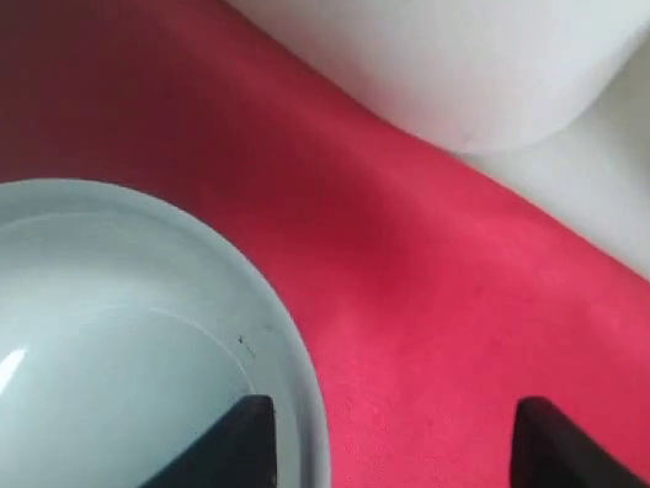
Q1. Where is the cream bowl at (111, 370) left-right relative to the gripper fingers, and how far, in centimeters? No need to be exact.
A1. 8 centimeters to the left or so.

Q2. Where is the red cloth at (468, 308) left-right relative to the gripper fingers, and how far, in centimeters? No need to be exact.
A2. 2 centimeters to the right or so.

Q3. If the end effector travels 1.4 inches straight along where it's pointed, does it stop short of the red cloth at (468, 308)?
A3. Yes.

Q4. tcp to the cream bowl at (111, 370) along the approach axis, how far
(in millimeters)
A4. Estimated 51 millimeters.

